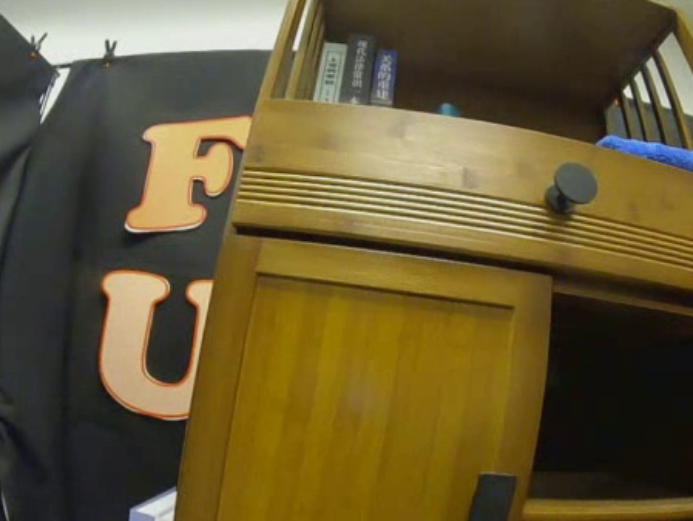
the blue cloth at <670, 158> to pixel <542, 96> straight line (centimetres)	48.9
point-to-point distance pixel <73, 8>–pixel <454, 325> (centimetres)	223.9
closer to camera (the blue cloth at <670, 158> vs pixel <542, 96>)	blue cloth at <670, 158>
depth diff pixel <156, 5> - pixel <124, 407> (centimetres)	76.2
depth of pixel <73, 8> (centimetres)	167.0
